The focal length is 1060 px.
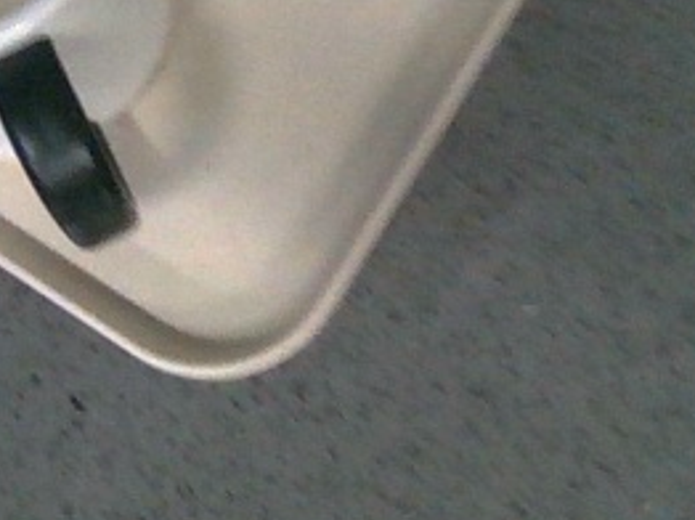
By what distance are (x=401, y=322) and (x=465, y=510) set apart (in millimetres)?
47

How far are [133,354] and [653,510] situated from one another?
0.130 metres

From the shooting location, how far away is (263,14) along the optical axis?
0.941ft

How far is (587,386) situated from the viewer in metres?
0.270

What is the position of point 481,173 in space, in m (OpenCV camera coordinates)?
(0.034, -0.023, 0.281)

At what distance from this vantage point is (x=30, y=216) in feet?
0.887

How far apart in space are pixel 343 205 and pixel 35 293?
0.271 ft

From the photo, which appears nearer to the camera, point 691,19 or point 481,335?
point 481,335

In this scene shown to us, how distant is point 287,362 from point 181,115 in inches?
2.81

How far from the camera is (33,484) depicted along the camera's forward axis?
25.8 centimetres

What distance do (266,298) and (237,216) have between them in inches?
0.90

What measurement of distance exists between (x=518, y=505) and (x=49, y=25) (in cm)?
15.7

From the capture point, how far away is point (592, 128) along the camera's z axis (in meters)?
0.285

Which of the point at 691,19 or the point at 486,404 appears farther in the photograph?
the point at 691,19

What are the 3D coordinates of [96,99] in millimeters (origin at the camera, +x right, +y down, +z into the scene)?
(-60, -38, 245)

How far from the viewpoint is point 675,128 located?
0.286 m

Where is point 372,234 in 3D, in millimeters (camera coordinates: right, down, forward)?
(6, -7, 270)

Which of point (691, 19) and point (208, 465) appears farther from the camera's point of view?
point (691, 19)

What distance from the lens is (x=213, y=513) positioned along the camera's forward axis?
0.848ft

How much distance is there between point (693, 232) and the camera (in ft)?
0.918

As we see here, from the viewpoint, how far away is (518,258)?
0.906 feet
